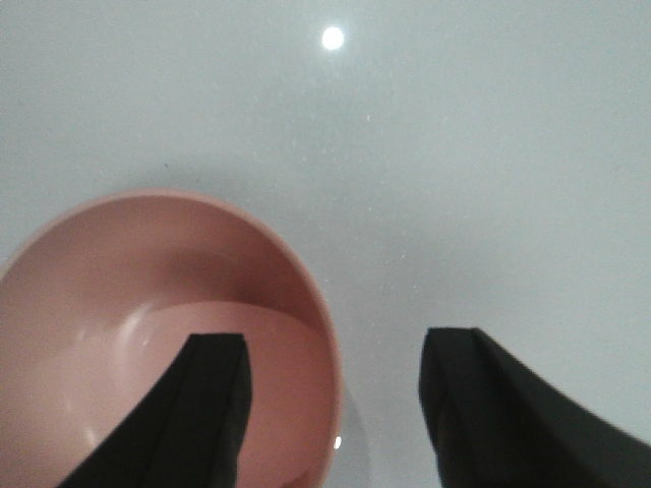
(1) distance from camera to the spot at x=77, y=359, in centimetres?
Solution: 20.0 centimeters.
(2) Give the depth of the spot at x=334, y=460 relative to the camera. Report lengths in centimetres.
Solution: Its depth is about 20.6 centimeters.
(3) What's the depth to the spot at x=262, y=186, in centimetres?
Solution: The depth is 22.7 centimeters.
(4) How far away from the viewer does the spot at x=79, y=292 sit, in centimetres?
Solution: The spot at x=79, y=292 sits about 19.4 centimeters away.
(5) How far is the spot at x=444, y=138 from me, looking through this camera, in centimetres?
Solution: Roughly 22.1 centimeters from the viewpoint.
(6) Say the depth of the spot at x=597, y=250. Report lengths in centimetres.
Solution: 20.8 centimeters.
(7) Say how far the spot at x=334, y=460 is from the spot at x=454, y=458. Report lengths in centimetres.
Solution: About 13.2 centimeters.
